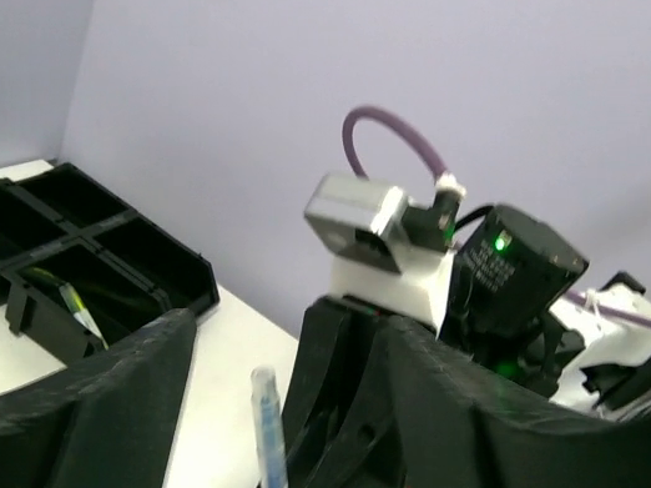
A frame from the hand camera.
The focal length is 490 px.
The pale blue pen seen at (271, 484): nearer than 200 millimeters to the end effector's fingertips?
Yes
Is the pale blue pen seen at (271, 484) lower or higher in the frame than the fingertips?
Lower
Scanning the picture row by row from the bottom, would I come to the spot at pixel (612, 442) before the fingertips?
Yes
